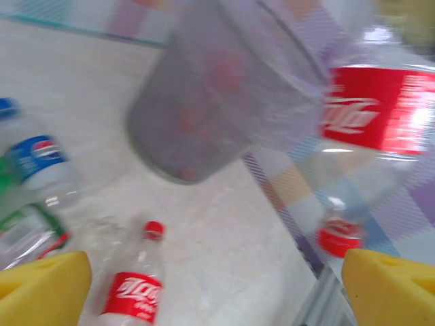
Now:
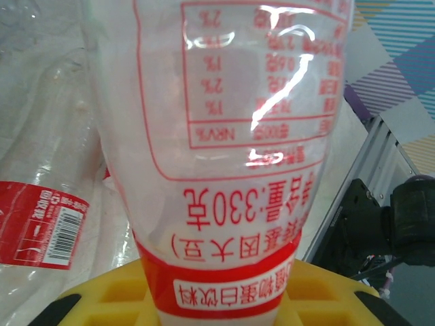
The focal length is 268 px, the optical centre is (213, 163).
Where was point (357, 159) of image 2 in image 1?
[306, 305]
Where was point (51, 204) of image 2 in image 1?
out of view
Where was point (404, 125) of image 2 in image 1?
hidden
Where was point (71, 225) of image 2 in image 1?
out of view
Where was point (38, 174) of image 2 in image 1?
hidden
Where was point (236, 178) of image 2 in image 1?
out of view
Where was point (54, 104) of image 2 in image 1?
[78, 248]
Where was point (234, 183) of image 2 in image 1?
out of view
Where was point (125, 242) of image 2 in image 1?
out of view
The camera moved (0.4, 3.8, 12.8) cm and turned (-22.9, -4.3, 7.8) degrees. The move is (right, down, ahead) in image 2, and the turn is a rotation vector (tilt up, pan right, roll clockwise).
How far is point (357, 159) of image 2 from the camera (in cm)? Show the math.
In image 1: (306, 305)
Lens distortion: small
Corrected for the turn = (306, 305) rotated by (22.9, 4.3, -7.8) degrees = (328, 175)
Shift in x = 328 − 357 = -29 px
Pixels from centre = 328 − 213 = 115 px
Depth = (focal length × move right − pixels from centre × move ahead) / shift = (268 × 0.4 − 115 × 12.8) / (-29) = (107.2 − 1472) / (-29) = -1364.8 / (-29) = 47.1 cm
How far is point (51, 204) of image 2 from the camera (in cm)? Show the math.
In image 1: out of view, so can't triangulate
Depth by eye ≈ 16.1 cm
